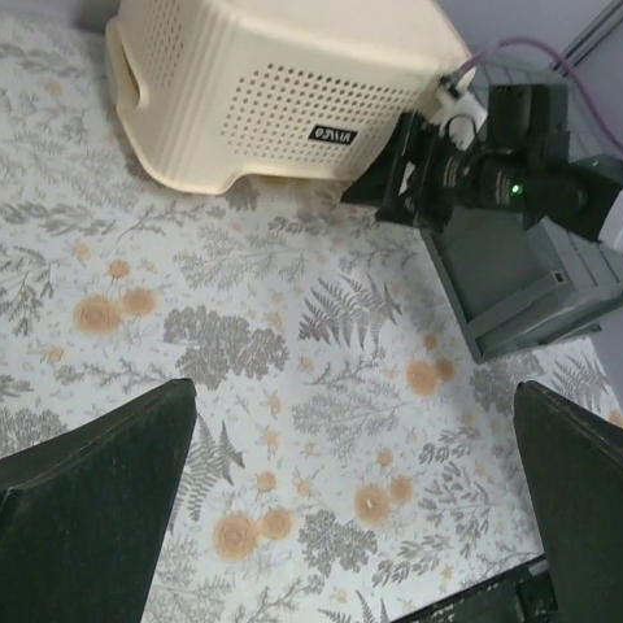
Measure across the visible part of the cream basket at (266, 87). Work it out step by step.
True span ≈ 33.8 cm
Edge pixels: (113, 97), (434, 97)
Span in pixels = 434 - 113 = 321 px
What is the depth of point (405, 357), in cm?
68.6
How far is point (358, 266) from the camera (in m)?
0.711
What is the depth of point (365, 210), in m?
0.761
